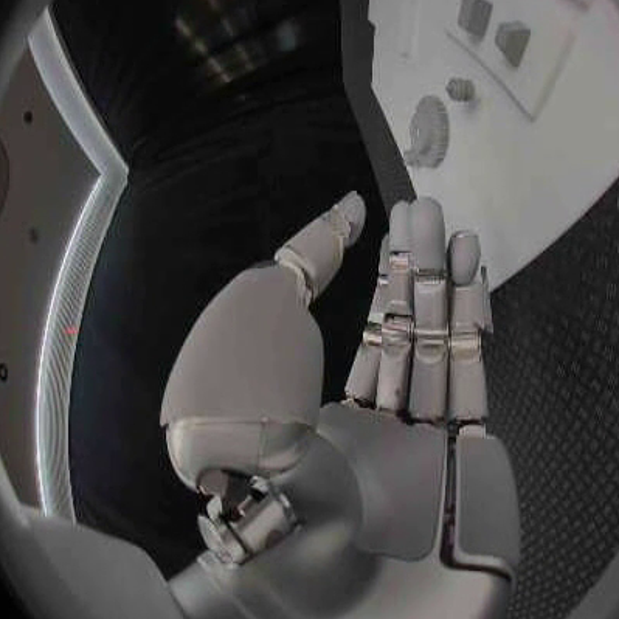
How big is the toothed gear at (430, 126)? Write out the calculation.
Physical size ≈ 5.9 cm
Edge pixels: (423, 165), (436, 97)
Size in pixels = √((436 - 423)² + (165 - 97)²) = 69 px
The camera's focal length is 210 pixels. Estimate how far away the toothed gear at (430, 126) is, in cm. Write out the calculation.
Distance from the camera = focal length × physical size / size in pixels = 210 × 5.9 / 69 = 18.0 cm
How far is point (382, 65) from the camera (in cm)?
25.5
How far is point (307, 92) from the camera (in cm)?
107.7
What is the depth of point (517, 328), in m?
0.128
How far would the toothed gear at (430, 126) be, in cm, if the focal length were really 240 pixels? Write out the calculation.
Distance from the camera = focal length × physical size / size in pixels = 240 × 5.9 / 69 = 20.5 cm
